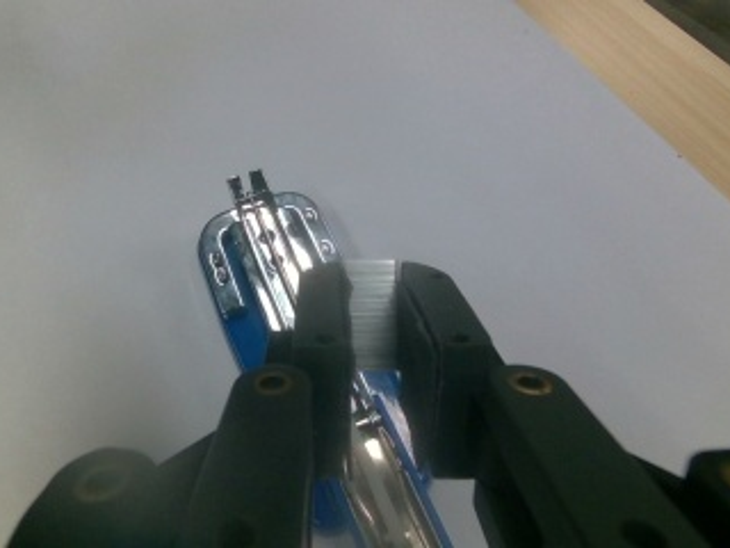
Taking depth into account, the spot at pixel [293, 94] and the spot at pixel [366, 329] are 0.205 m apart.
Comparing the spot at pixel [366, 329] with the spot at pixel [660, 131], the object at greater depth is the spot at pixel [660, 131].
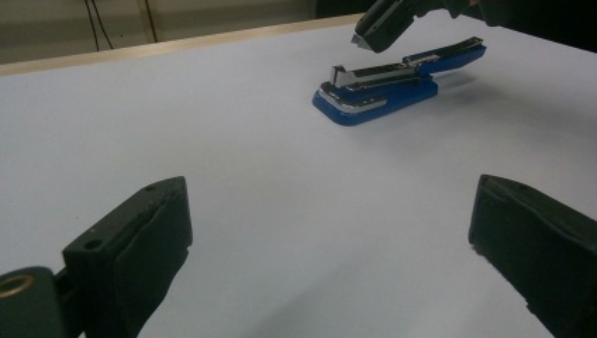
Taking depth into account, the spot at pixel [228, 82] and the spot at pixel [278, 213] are 0.184 m apart.
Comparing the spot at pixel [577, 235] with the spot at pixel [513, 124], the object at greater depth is the spot at pixel [513, 124].
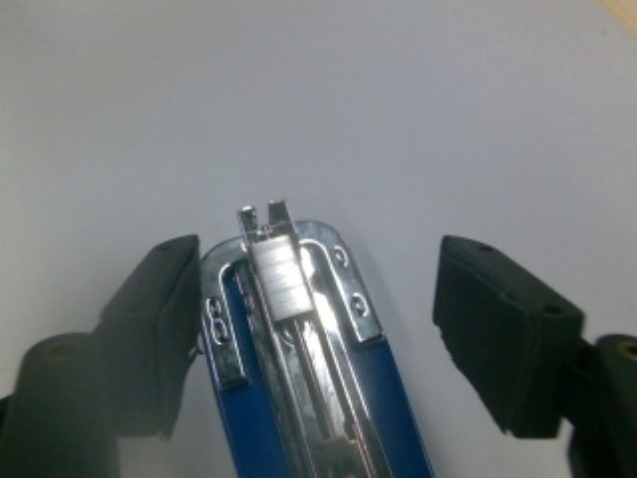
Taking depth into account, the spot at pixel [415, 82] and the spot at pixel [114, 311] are 0.176 m apart.
